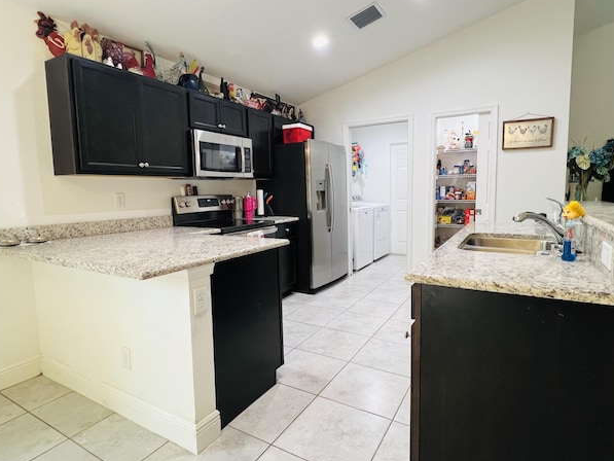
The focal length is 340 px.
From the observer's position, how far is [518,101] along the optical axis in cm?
339

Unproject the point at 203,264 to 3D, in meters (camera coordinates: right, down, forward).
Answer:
(-0.46, 0.15, 1.52)

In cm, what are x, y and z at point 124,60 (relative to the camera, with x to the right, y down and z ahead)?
(-137, -128, 259)

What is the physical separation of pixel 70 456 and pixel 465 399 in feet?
5.77

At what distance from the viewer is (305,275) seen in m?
3.99

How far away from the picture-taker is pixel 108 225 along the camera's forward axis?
8.59ft

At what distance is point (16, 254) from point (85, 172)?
2.10ft

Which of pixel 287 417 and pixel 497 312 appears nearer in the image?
pixel 497 312

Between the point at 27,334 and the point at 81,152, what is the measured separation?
1.27m

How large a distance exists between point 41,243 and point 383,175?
518 centimetres

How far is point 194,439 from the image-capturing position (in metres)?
1.60

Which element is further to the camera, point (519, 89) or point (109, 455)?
point (519, 89)

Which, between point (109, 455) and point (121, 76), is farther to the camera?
point (121, 76)

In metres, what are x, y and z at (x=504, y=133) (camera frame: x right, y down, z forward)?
(2.05, -1.01, 3.46)

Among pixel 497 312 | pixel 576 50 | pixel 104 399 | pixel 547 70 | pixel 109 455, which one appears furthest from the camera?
pixel 576 50

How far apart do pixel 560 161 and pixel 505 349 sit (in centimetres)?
305

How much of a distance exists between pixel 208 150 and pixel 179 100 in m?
0.45

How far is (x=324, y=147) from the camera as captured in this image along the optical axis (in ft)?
13.1

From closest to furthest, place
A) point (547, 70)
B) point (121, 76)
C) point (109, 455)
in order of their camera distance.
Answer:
point (109, 455) → point (121, 76) → point (547, 70)

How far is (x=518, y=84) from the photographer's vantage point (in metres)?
3.37

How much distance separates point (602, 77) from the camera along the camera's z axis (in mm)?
3766

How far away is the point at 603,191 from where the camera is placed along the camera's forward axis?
3.78 m

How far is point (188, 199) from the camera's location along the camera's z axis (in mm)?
3219
